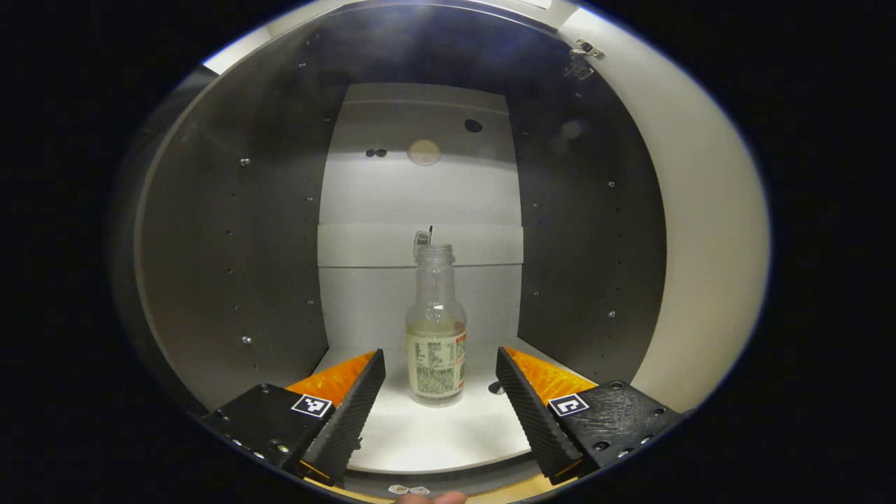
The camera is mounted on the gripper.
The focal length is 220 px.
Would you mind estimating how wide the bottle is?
about 5.6 centimetres

